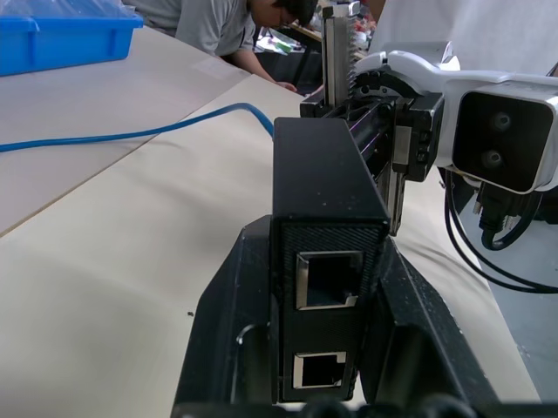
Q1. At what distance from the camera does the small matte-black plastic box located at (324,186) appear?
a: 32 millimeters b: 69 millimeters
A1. b: 69 millimeters

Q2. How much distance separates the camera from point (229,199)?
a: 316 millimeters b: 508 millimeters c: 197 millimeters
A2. a: 316 millimeters

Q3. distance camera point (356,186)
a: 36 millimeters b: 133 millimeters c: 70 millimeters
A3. c: 70 millimeters

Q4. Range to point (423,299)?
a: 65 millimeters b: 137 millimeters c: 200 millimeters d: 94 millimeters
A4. a: 65 millimeters

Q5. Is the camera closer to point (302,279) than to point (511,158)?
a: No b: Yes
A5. b: Yes

